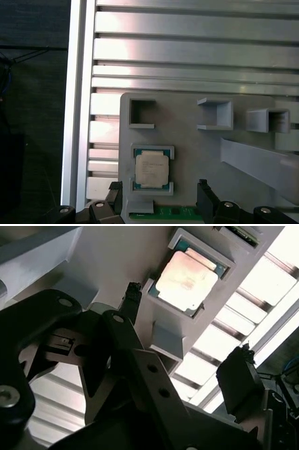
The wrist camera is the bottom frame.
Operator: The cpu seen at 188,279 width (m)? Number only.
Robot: 0.043
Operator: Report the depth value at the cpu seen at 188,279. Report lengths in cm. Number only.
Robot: 22.4
